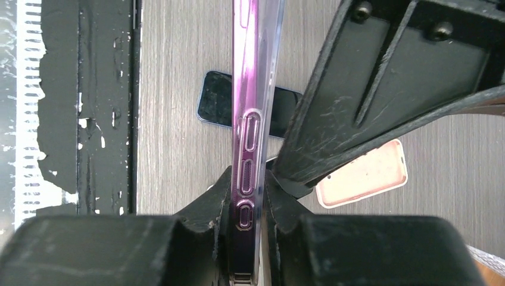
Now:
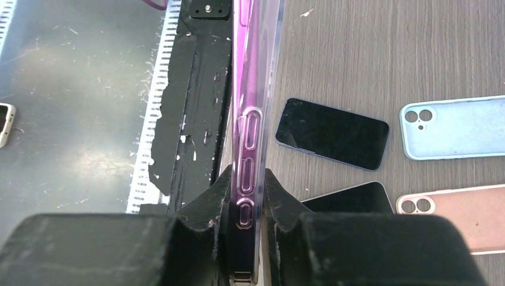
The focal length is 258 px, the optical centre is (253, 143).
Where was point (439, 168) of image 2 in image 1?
hidden
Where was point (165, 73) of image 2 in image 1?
[37, 36]
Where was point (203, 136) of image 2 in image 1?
[110, 118]
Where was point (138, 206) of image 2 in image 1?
[33, 212]
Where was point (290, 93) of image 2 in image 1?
[208, 64]
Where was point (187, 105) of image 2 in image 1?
[81, 81]
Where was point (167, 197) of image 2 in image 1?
[74, 195]
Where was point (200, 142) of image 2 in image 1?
[107, 125]
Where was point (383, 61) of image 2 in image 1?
[297, 32]
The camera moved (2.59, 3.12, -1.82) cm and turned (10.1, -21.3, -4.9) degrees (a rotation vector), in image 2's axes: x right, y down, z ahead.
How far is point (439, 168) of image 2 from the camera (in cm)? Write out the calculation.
In image 1: hidden, so can't triangulate
Depth by eye ≈ 32.9 cm
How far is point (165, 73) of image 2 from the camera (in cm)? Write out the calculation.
In image 1: (37, 36)
Lens distortion: small
Corrected for the turn = (37, 36) rotated by (-10.1, 21.3, 4.9) degrees = (178, 90)
Parallax in y = 90 - 73 = 17 px
Pixels from centre = 90 - 143 = -53 px
Depth = (focal length · move down - pixels from centre · move ahead) / parallax = (258 · 3.12 - (-53) · (-1.82)) / 17 = (804.96 - 96.46) / 17 = 708.5 / 17 = 41.7 cm
